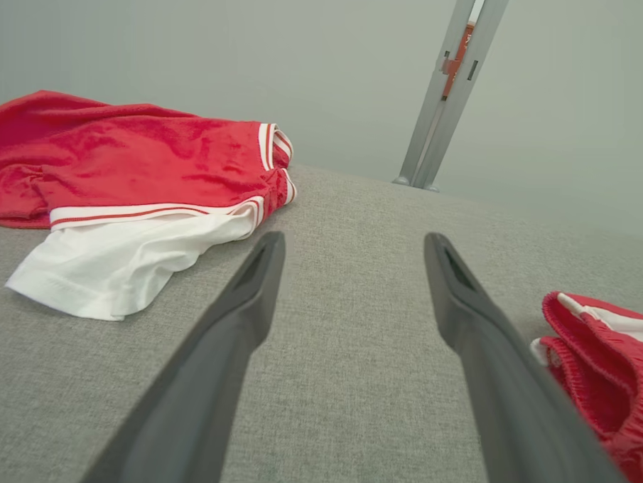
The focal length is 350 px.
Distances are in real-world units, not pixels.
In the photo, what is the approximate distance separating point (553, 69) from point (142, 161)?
69.0 centimetres

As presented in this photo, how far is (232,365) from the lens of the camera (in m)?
0.072

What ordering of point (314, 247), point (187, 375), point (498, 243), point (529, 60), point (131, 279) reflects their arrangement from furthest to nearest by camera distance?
1. point (529, 60)
2. point (498, 243)
3. point (314, 247)
4. point (131, 279)
5. point (187, 375)

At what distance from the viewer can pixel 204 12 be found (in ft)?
1.929

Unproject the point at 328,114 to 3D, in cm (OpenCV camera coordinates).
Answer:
(1.5, -25.4, 68.1)

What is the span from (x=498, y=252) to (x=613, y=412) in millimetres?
180

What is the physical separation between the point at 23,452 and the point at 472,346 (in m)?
0.201

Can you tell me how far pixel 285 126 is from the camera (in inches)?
27.61

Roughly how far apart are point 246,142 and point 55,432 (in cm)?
26.5

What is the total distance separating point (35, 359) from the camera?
0.191 metres

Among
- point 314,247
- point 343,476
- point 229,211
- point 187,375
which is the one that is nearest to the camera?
point 187,375

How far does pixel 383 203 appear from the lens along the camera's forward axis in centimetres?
38.0

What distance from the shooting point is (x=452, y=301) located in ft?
0.265

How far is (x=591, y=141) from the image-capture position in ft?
2.160

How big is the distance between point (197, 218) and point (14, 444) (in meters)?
0.148

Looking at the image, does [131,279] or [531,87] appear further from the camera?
[531,87]

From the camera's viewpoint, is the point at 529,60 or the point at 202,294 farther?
the point at 529,60

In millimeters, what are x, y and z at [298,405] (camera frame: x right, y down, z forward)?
(-12, 89, 193)

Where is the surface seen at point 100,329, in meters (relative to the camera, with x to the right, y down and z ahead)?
(-0.128, 0.051, 0.208)

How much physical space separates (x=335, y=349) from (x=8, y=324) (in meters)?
0.189

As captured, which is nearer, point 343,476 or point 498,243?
point 343,476

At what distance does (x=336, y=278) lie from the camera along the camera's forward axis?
268 millimetres

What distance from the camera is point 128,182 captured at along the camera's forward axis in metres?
0.287
